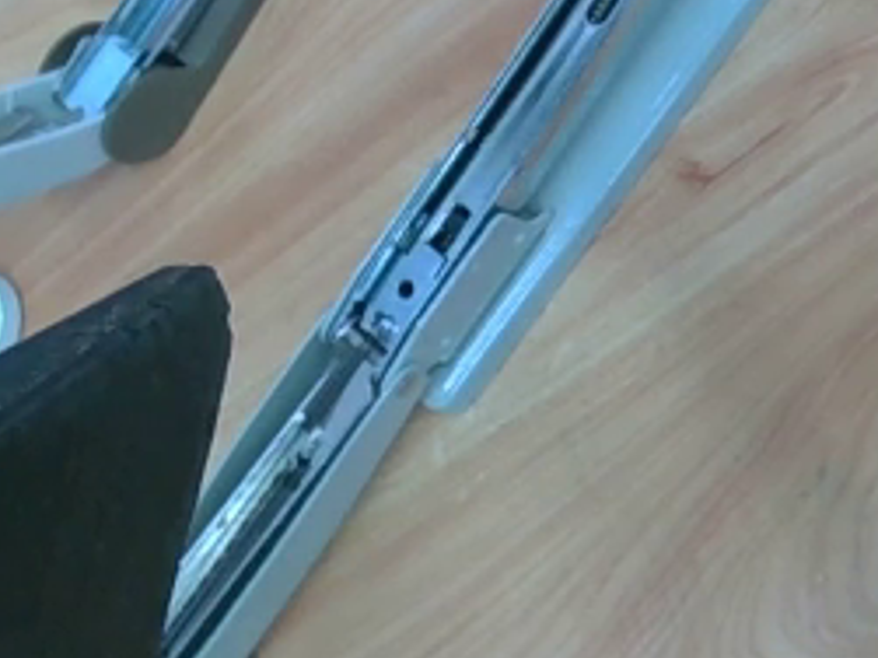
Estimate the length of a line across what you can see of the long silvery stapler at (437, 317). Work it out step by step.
Actual size ≈ 3.8 cm
Opposite edges: (365, 267), (502, 363)
Size in pixels = sqrt((502 - 365)^2 + (363 - 267)^2) = 167 px
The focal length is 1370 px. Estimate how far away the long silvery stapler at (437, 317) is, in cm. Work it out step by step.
Depth = focal length * actual size / size in pixels = 1370 * 3.8 / 167 = 31.2 cm
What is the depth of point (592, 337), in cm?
29.6
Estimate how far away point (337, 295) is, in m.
0.319
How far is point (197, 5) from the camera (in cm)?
32.8
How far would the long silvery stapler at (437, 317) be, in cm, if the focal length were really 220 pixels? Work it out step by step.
Depth = focal length * actual size / size in pixels = 220 * 3.8 / 167 = 5.0 cm
